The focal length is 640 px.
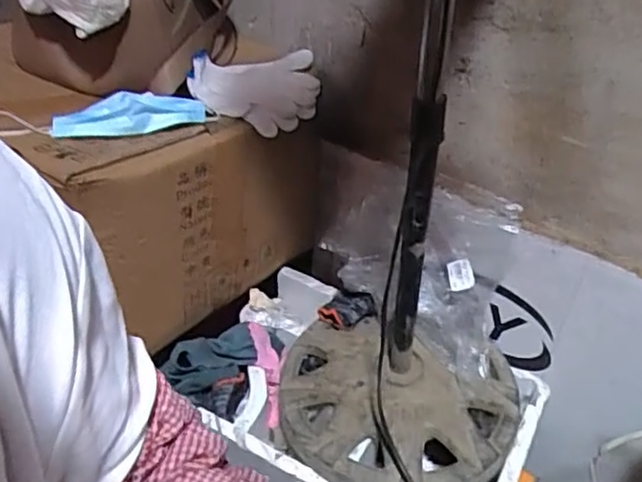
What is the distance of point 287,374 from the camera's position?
815 mm

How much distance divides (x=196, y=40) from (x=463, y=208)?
0.411 metres

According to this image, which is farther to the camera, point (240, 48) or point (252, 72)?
point (240, 48)

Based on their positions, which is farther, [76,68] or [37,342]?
[76,68]

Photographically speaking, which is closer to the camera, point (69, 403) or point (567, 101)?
point (69, 403)

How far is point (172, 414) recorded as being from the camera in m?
0.346

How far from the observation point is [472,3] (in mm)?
702

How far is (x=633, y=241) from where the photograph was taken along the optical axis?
0.704 meters

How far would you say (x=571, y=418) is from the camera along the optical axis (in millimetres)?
847

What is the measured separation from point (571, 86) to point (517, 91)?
0.184ft

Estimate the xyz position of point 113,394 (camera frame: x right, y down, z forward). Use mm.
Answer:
(-97, 71, 297)

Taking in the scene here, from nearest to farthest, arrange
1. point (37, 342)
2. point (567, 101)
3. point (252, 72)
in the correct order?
point (37, 342) → point (567, 101) → point (252, 72)

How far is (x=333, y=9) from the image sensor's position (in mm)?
802

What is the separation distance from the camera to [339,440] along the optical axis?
71.6 cm

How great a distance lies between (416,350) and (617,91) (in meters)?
0.366

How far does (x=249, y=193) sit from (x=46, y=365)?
54.4cm

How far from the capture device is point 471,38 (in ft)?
2.288

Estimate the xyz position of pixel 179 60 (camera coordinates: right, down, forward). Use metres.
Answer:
(-0.175, -0.223, 0.790)

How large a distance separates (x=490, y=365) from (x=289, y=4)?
0.529 meters

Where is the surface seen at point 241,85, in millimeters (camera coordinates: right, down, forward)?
(-100, -196, 806)

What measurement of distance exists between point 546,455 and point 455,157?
0.429 meters

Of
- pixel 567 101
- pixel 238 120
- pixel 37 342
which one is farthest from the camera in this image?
pixel 238 120

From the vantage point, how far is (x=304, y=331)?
0.857 metres
